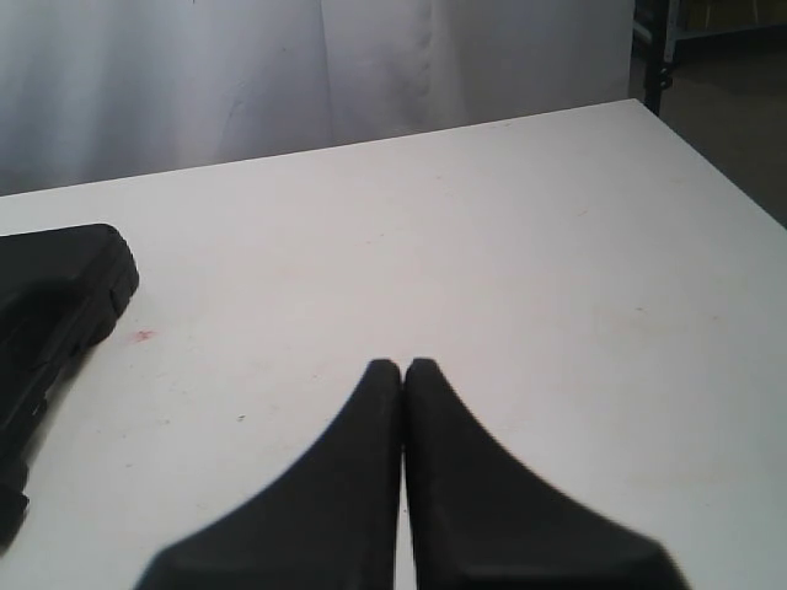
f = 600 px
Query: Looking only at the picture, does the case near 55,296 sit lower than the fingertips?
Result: No.
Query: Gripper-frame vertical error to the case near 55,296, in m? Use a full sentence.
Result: The up/down move of the end effector in its own frame that lines it up with the case near 55,296 is 0.088 metres down.
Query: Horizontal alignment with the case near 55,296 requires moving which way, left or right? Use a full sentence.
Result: In the photo, the case near 55,296 is found to the left of the gripper.
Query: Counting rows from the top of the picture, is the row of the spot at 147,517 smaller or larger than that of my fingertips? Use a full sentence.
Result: The row number is larger for the spot at 147,517.
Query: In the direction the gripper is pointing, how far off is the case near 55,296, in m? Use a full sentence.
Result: Counting only the direction the gripper points, the case near 55,296 is ahead of the jaw tips by 0.284 metres.
